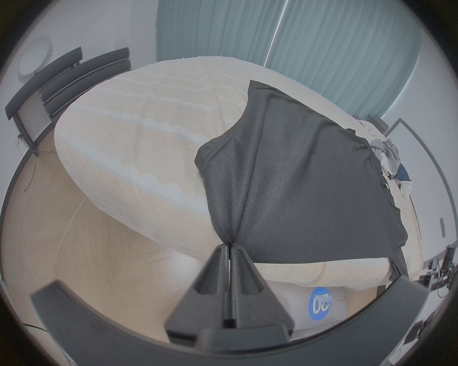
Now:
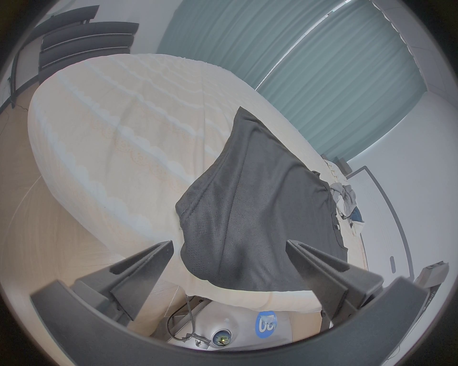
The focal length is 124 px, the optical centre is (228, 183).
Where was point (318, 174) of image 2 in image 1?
[354, 131]
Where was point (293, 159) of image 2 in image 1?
[321, 118]
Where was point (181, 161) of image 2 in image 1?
[202, 133]
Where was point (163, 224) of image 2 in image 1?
[193, 187]
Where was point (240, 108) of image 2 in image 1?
[252, 81]
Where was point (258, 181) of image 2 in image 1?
[287, 139]
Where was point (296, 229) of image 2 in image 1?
[341, 185]
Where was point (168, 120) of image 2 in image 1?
[183, 105]
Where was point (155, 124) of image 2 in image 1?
[172, 111]
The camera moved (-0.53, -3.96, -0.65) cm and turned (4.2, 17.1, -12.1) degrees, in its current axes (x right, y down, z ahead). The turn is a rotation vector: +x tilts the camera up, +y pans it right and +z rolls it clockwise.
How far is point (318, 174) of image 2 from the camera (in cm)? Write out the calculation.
Match in image 1: (354, 131)
Lens distortion: too large to triangulate
Depth by eye ~ 51.1 cm
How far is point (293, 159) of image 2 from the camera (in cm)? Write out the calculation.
Match in image 1: (321, 118)
Lens distortion: too large to triangulate
Depth by eye ~ 41.8 cm
